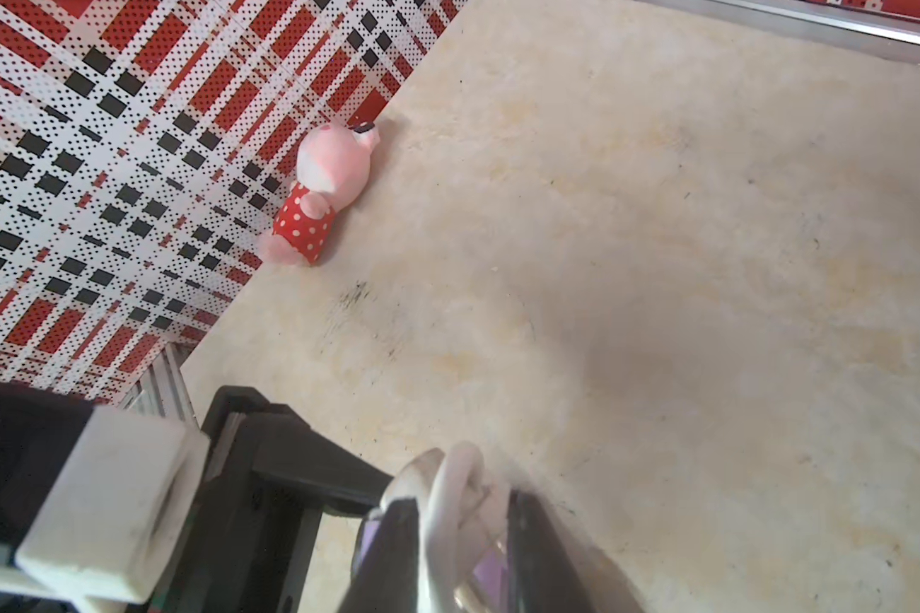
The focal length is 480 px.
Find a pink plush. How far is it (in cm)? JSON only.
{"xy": [336, 149], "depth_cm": 58.1}
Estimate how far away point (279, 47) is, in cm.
62.4
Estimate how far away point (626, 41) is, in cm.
51.4
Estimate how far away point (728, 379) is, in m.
0.346
